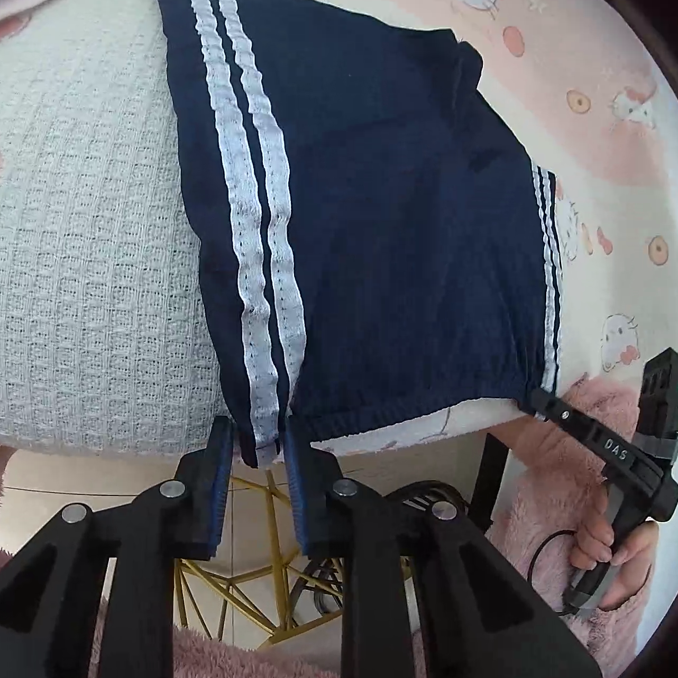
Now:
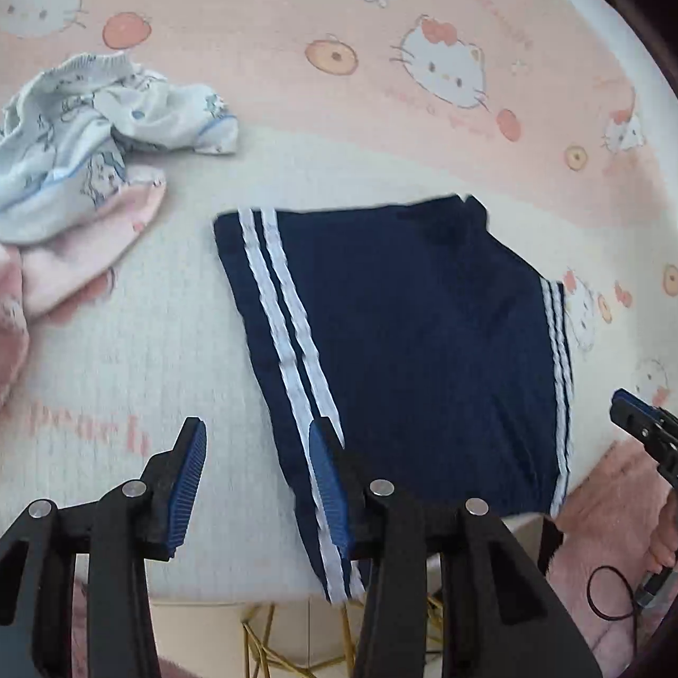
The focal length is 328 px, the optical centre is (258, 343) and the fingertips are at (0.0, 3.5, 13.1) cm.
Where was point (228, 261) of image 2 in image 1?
out of view
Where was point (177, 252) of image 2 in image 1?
out of view
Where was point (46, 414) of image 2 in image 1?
out of view
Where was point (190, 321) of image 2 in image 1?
[104, 52]
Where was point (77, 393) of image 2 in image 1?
out of view
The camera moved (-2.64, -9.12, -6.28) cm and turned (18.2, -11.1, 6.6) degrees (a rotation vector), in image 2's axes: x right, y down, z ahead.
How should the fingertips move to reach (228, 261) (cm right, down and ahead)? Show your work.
Match in image 1: out of view, so can't triangulate
Estimated depth ≈ 24.0 cm
Right of the camera = (x - centre x) * depth / focal length = (228 - 258) * 24.0 / 328 = -2.2 cm
Down from the camera = (y - centre y) * depth / focal length = (261 - 343) * 24.0 / 328 = -6.0 cm
Offset = (right, down, depth) - fingertips = (-2.2, -6.0, 24.0) - (0.0, 3.5, 13.1) = (-2.2, -9.5, 10.9) cm
Between the fingers? no
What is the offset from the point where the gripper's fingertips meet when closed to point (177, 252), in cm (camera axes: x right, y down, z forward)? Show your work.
Match in image 1: out of view, so can't triangulate
Estimated depth ≈ 23.6 cm
Right of the camera ≈ -6.1 cm
Down from the camera ≈ -6.9 cm
Offset = (right, down, depth) - fingertips = (-6.1, -6.9, 23.6) - (0.0, 3.5, 13.1) = (-6.1, -10.4, 10.5) cm
Between the fingers? no
